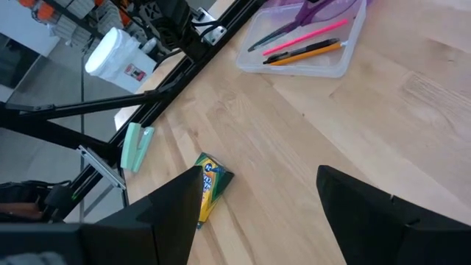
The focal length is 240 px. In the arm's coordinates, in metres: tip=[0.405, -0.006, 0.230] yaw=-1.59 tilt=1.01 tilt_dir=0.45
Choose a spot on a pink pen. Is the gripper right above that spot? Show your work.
Pink pen: pixel (305, 38)
Spot straight below the gripper: (363, 226)
Offset right in the image ≈ -0.021 m
Offset up in the image ≈ 0.324 m
Image right, in the arm's axes = (cos(yaw), sin(yaw)) = (cos(-1.59), sin(-1.59)) = (-0.019, -1.000)
Image up, in the arm's axes = (-sin(yaw), cos(yaw)) = (1.000, -0.019)
Move = offset right * image right + offset up * image up = -0.021 * (-0.019, -1.000) + 0.324 * (1.000, -0.019) = (0.324, 0.015) m
Target = tip + move = (0.405, -0.006) + (0.324, 0.015) = (0.729, 0.009) m
Length of the move = sqrt(0.324^2 + 0.015^2) = 0.324 m
Lined up (within 0.02 m)? 0.324 >= 0.02, so no
